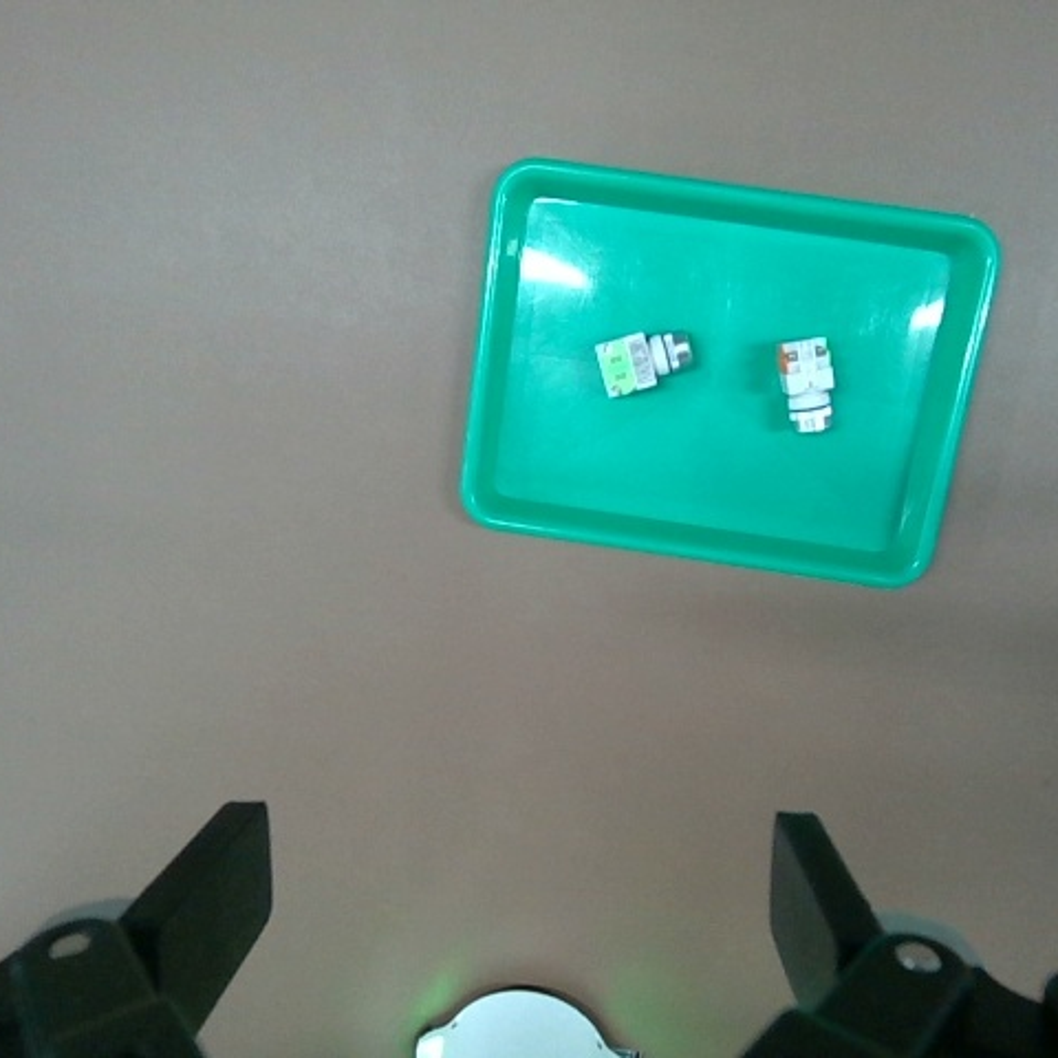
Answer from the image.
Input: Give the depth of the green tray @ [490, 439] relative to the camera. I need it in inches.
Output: Roughly 24.3 in.
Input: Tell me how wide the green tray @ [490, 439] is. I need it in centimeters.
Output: Roughly 33.8 cm.
